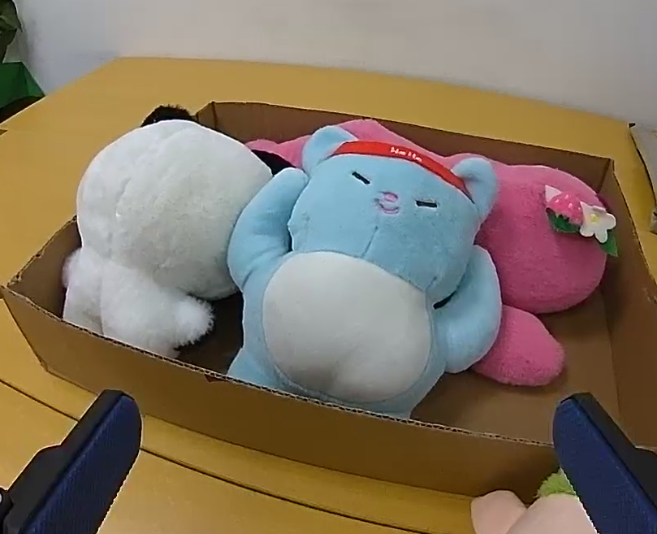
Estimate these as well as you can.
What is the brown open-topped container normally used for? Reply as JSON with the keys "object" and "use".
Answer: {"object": "cardboard box", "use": "holding, storing or carrying things"}
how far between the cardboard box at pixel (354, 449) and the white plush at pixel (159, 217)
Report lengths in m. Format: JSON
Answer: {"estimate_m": 0.189}
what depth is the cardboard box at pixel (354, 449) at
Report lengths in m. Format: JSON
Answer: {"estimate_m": 0.271}
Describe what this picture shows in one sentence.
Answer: A gripper's two blue-padded fingers are in front of an open cardboard box on a yellow table, with white, light blue and pink plush toys inside the box.
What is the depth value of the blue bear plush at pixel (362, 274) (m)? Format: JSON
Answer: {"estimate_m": 0.263}
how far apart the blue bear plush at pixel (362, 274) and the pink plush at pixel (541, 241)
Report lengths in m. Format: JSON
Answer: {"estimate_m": 0.166}
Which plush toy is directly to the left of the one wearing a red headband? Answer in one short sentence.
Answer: The fluffy white plush toy is to its left.
